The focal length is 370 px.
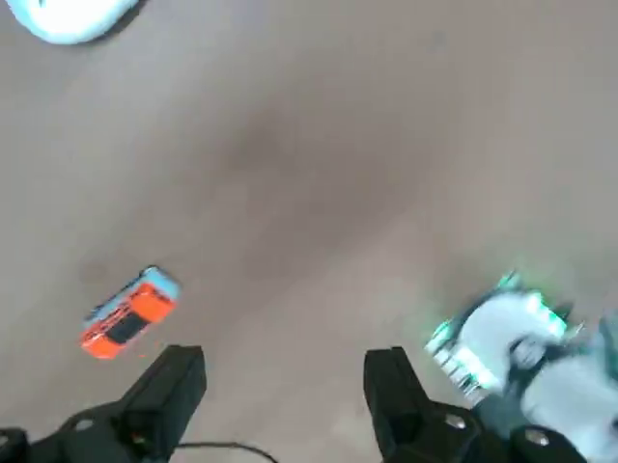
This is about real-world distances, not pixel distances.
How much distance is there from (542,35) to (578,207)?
0.30 meters

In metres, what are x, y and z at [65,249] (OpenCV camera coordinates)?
(-0.286, 0.016, 0.430)

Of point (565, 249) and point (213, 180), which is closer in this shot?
point (213, 180)

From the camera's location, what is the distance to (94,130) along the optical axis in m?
0.39

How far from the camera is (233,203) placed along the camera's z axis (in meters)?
0.46

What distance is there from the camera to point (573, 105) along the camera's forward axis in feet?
1.72

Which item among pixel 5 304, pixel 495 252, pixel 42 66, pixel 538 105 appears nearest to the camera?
pixel 42 66

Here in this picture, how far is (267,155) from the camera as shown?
0.44 m

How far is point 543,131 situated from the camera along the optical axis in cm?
52.9

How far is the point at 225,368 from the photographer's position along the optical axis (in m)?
0.57

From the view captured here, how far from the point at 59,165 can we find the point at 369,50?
1.181 ft

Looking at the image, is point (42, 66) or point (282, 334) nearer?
point (42, 66)

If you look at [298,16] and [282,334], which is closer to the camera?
[298,16]

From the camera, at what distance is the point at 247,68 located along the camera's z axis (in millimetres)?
398

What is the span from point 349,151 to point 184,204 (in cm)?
21.0

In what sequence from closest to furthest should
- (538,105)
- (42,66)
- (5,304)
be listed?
(42,66) → (5,304) → (538,105)

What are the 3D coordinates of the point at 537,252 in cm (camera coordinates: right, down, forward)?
(38.7, 2.9, 63.7)

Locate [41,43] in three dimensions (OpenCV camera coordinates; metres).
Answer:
(-0.252, -0.178, 0.345)

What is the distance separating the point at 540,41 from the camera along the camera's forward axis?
1.538ft

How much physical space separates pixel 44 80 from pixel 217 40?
0.558ft

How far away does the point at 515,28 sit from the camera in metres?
0.45

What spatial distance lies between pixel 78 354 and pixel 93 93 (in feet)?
1.11

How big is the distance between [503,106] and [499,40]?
8.2 cm
